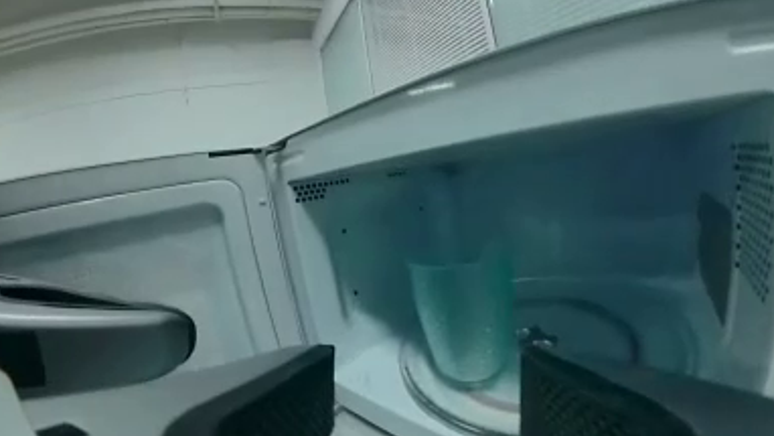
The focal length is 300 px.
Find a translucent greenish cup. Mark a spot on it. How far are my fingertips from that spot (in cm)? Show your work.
Where the fingertips would meet: at (401, 342), depth ≈ 10.7 cm
Translucent greenish cup: at (465, 319), depth ≈ 19.5 cm
Forward = object depth - fingertip depth = 19.5 - 10.7 = 8.8 cm
Right of the fingertips ≈ 3.7 cm
Down from the fingertips ≈ 2.7 cm
Straight-line distance = √(forward² + right² + down²) = √(8.8² + 3.7² + 2.7²) = 9.9 cm
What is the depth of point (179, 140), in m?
2.323
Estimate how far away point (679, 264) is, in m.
0.270
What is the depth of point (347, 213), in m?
0.295
